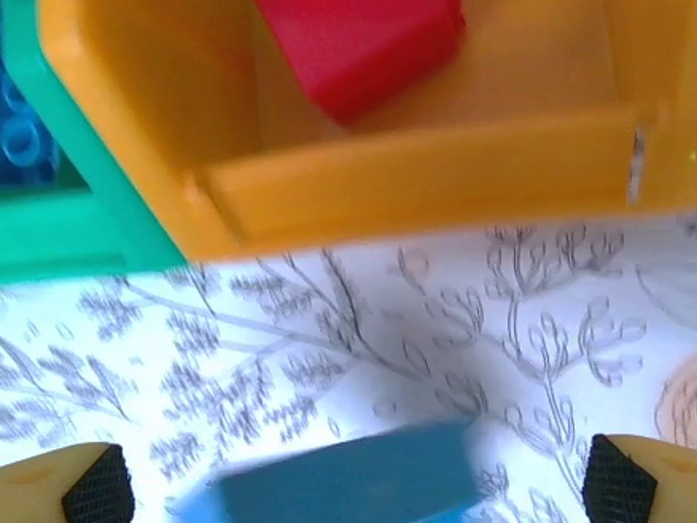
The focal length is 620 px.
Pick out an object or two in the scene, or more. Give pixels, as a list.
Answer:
- blue brick (331,514)

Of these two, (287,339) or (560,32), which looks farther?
(287,339)

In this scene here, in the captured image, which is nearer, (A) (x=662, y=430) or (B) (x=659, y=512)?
(B) (x=659, y=512)

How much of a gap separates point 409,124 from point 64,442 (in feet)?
0.50

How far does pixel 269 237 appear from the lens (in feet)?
0.48

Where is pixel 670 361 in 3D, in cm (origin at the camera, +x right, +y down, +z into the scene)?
(8.0, 2.5, 15.5)

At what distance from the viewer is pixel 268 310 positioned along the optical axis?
18.7 centimetres

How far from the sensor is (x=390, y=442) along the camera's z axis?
14.7 cm

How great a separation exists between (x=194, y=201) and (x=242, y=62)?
5.5 cm

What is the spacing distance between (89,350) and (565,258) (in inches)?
5.97

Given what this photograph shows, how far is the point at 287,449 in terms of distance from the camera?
186 millimetres

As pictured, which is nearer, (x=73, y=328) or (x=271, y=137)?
(x=271, y=137)

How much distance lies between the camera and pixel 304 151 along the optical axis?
13.3 centimetres

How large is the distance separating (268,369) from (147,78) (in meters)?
0.10

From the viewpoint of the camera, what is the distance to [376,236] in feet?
0.47

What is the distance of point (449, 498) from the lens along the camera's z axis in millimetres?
147

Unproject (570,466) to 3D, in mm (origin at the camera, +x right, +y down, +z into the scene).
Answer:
(57, 53, 162)

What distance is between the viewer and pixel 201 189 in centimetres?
13.6
